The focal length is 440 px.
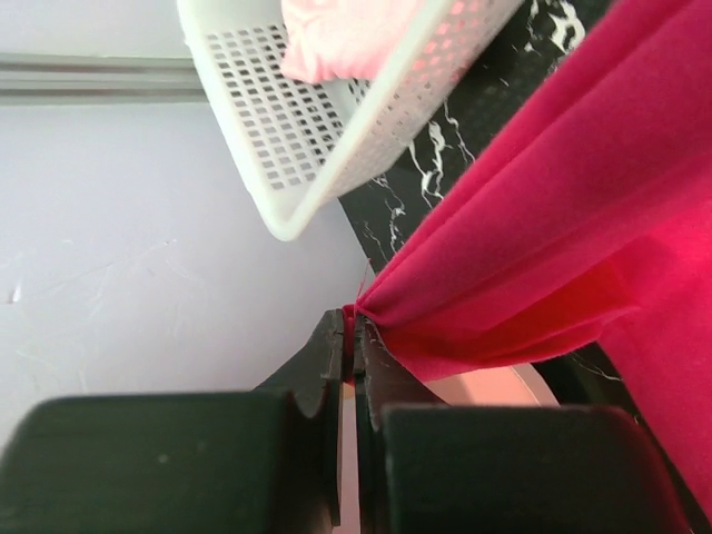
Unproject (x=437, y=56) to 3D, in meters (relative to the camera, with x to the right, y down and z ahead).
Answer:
(0.038, -0.102, 0.204)

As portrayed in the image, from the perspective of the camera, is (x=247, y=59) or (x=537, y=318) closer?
(x=537, y=318)

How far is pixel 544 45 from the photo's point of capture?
233mm

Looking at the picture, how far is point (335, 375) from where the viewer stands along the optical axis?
92mm

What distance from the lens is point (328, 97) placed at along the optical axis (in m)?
0.375

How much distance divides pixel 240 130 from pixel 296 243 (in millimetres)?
128

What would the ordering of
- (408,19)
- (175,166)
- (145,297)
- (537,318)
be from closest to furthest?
(537,318), (408,19), (145,297), (175,166)

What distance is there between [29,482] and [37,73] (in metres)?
0.466

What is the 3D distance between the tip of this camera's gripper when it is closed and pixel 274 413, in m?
0.116

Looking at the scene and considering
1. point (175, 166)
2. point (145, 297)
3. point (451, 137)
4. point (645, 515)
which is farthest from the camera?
point (175, 166)

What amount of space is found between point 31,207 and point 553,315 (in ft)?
1.279

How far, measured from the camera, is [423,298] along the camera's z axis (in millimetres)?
142

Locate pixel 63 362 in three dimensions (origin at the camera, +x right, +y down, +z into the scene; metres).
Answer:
(-0.215, 0.067, 0.315)

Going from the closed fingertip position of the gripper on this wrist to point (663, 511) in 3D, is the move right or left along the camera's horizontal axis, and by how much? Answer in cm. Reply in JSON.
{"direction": "right", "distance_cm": 2.2}

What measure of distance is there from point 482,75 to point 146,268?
11.86 inches

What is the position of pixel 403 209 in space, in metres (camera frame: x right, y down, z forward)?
(0.037, -0.050, 0.357)

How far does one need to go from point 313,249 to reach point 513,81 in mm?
248

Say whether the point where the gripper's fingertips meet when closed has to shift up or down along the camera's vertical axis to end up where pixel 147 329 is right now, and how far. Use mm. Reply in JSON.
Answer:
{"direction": "down", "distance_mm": 28}

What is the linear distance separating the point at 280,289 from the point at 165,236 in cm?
11.4

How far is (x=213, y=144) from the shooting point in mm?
447

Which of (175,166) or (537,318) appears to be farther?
(175,166)

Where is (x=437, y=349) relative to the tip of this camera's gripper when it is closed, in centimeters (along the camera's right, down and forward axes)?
(3.1, 1.0, 1.0)

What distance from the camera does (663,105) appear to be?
0.374 feet

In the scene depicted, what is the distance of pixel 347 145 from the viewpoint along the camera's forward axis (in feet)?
0.731

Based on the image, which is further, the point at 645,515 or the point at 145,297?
the point at 145,297

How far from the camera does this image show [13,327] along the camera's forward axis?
310mm

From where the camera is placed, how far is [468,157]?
0.954 feet
